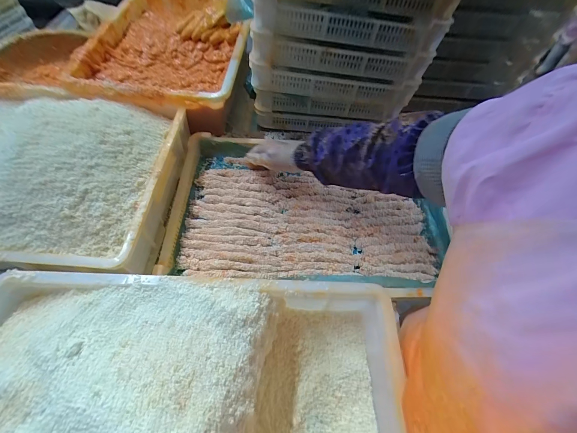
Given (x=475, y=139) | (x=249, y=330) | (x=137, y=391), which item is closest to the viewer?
(x=475, y=139)

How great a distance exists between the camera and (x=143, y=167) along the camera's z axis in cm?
56.0

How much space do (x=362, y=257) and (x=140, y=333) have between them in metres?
0.415

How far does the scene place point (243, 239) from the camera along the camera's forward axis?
58.8cm

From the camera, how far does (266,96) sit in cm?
70.9

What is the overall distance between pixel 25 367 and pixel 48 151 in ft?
1.149

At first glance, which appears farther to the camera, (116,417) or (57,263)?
(57,263)

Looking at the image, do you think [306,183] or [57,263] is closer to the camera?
[57,263]

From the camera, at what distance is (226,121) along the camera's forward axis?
0.828m

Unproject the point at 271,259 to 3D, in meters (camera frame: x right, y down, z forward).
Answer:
(-0.035, 0.086, 0.568)

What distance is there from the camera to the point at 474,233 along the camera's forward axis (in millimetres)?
269

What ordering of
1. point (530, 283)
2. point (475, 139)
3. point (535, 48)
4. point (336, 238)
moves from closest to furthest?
point (530, 283)
point (475, 139)
point (336, 238)
point (535, 48)

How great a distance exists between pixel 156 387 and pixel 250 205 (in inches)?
15.13

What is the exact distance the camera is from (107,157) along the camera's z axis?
1.754 feet

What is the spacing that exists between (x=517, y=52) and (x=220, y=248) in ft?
3.760

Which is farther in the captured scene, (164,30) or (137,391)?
(164,30)

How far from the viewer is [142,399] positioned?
1.066 feet

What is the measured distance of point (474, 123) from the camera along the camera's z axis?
296 millimetres

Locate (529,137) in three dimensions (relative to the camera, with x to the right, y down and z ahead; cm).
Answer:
(20.0, -6.6, 23.3)

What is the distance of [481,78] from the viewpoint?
94.3 cm

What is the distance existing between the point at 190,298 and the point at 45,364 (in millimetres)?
177

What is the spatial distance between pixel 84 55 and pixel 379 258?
0.943m

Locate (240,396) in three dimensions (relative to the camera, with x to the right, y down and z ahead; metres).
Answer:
(-0.060, 0.228, 0.356)
